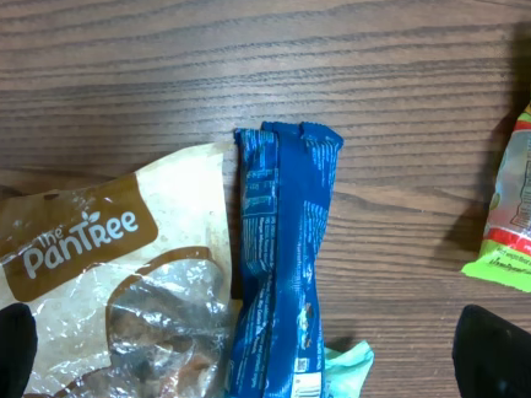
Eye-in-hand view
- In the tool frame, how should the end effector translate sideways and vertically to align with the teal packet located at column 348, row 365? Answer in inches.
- 2.6 inches right, then 5.0 inches down
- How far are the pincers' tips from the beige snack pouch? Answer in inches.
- About 4.3 inches
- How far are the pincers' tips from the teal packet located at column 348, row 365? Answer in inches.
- About 6.7 inches
